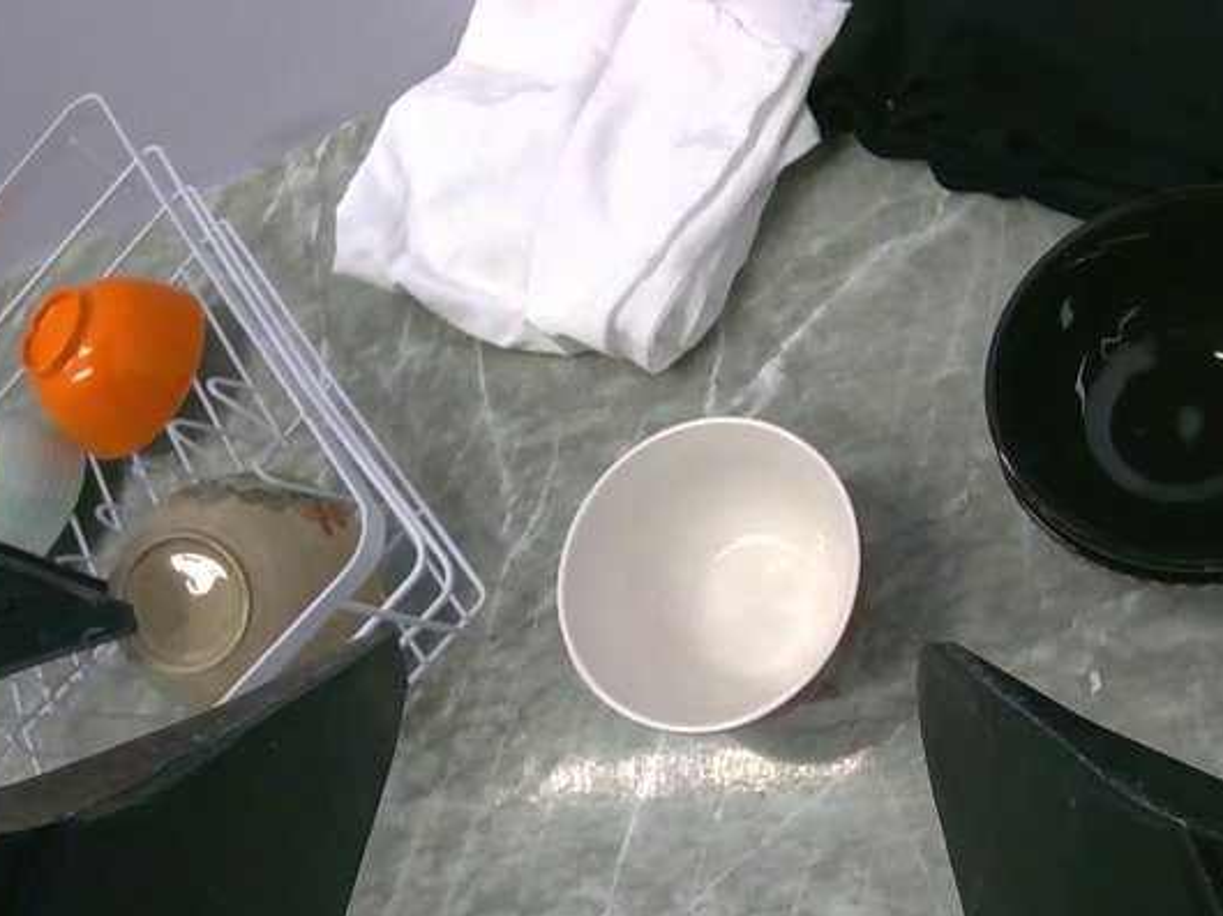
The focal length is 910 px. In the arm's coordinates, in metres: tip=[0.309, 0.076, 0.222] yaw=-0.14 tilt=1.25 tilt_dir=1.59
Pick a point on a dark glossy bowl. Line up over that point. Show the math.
Dark glossy bowl: at (1201, 363)
Spot straight below the gripper: (926, 776)
Error right in the picture ≈ 0.106 m
Error up in the picture ≈ 0.119 m
Picture right, in the arm's axes = (cos(yaw), sin(yaw)) = (cos(-0.14), sin(-0.14)) = (0.990, -0.140)
Picture up, in the arm's axes = (-sin(yaw), cos(yaw)) = (0.140, 0.990)
Move = error right × picture right + error up × picture up = 0.106 × (0.990, -0.140) + 0.119 × (0.140, 0.990) = (0.122, 0.103) m
Goal = tip + move = (0.309, 0.076) + (0.122, 0.103) = (0.431, 0.179) m
Length of the move = √(0.122² + 0.103²) = 0.160 m
Lined up already (within 0.02 m)? 0.160 ≥ 0.02, so no
